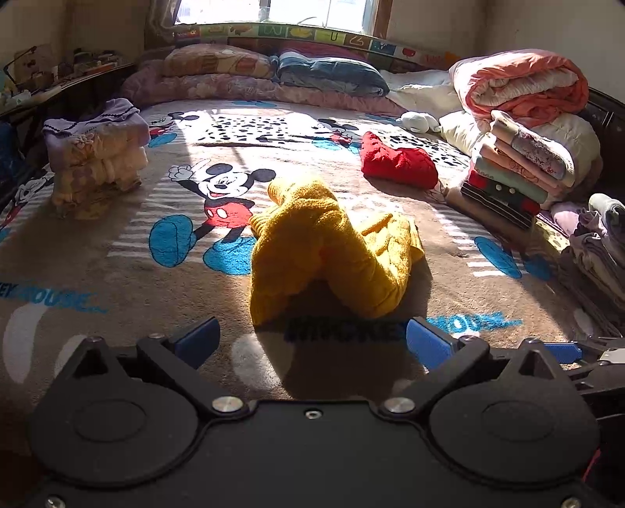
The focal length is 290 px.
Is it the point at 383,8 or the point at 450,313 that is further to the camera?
the point at 383,8

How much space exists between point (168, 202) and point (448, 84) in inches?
55.48

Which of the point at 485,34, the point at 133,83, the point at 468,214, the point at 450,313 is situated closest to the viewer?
the point at 450,313

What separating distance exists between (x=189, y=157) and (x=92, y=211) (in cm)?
29.4

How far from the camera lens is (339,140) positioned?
0.851 metres

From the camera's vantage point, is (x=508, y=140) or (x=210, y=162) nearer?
(x=508, y=140)

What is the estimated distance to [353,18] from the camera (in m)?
1.426

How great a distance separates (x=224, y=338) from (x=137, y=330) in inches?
4.24

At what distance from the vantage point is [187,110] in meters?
1.023

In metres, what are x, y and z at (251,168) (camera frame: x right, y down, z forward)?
(-0.141, -0.187, 0.627)

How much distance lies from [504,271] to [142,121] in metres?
0.763

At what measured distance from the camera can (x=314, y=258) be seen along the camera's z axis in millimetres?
292

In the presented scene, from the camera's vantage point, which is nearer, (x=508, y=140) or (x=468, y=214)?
(x=508, y=140)

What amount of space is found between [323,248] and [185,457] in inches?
9.89

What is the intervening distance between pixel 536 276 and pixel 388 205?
357mm

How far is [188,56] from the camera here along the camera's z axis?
1.140 m

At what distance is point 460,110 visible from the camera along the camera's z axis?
1.149 meters

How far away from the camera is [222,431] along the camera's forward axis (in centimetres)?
4.8

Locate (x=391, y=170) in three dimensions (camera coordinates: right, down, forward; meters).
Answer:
(0.180, -0.189, 0.650)

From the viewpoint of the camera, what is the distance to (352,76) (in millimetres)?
1244

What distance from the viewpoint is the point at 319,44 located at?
1414 millimetres

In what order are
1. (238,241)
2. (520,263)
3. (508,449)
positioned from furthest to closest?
(520,263), (238,241), (508,449)

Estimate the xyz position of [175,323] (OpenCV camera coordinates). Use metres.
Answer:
(-0.162, 0.084, 0.308)
